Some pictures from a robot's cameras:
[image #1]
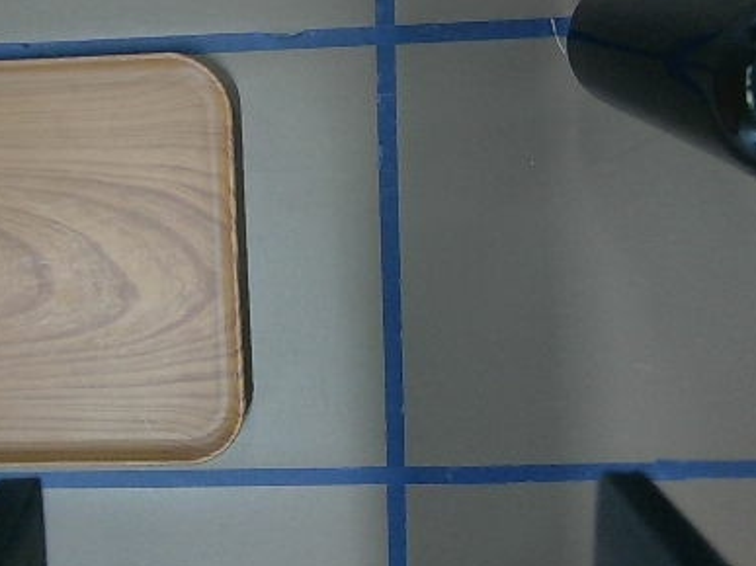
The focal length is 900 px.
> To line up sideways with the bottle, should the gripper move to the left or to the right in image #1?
Right
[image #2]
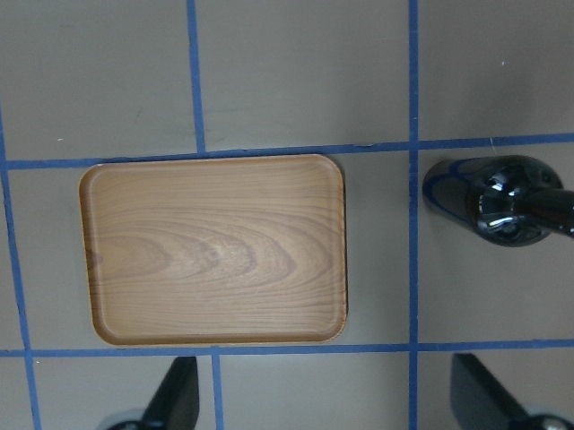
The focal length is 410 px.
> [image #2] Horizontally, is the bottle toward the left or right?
Right
